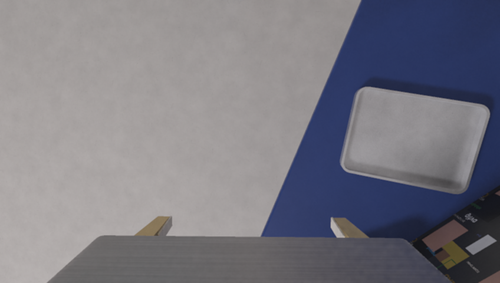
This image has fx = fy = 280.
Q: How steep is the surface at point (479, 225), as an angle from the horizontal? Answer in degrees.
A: 90
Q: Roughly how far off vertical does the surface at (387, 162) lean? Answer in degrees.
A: 90
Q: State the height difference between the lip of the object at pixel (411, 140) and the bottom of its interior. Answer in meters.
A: 0.009
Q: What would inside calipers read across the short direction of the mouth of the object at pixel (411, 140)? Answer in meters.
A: 0.083
